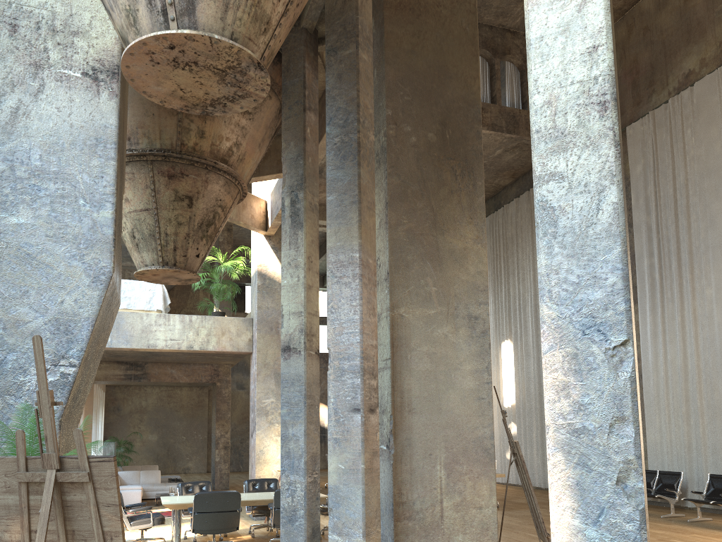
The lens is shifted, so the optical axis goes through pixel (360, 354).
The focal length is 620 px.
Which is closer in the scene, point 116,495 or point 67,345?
point 116,495

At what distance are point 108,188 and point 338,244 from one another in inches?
74.8

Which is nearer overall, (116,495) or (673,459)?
(116,495)

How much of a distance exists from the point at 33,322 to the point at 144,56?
7.60 feet

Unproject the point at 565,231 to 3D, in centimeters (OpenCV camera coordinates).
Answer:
(79, -48, 239)

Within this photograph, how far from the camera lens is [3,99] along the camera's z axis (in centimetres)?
480

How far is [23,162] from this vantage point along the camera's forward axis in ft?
15.7

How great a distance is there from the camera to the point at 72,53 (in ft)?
16.5

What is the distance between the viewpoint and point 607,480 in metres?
2.23

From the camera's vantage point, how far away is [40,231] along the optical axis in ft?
15.7

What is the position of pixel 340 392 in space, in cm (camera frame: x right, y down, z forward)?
(-16, 30, 497)

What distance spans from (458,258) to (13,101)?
4061mm

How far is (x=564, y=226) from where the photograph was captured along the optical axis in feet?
7.84

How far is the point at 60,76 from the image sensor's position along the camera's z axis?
496 cm

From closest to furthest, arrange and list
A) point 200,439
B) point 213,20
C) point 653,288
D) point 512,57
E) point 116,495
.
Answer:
point 116,495 < point 213,20 < point 653,288 < point 512,57 < point 200,439

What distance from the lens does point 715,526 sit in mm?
10513

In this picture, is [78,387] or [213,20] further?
[78,387]

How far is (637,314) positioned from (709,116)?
4.32 meters

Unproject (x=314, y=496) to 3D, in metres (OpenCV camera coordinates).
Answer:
(-0.50, 1.52, 6.66)

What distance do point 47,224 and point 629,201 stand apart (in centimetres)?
1340

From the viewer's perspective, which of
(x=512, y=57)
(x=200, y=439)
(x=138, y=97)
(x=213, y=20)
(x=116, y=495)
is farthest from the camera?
(x=200, y=439)

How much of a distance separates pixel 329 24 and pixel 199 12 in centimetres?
254

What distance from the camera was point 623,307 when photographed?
7.43 feet
